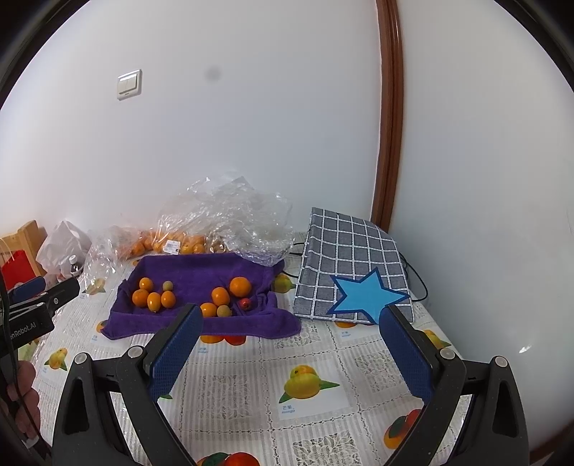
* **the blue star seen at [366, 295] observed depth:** 16.6 in
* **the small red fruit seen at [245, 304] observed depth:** 15.8 in
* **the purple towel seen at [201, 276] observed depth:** 19.2 in
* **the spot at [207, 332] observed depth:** 13.7 in
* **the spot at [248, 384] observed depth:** 10.8 in
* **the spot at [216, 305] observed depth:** 15.4 in
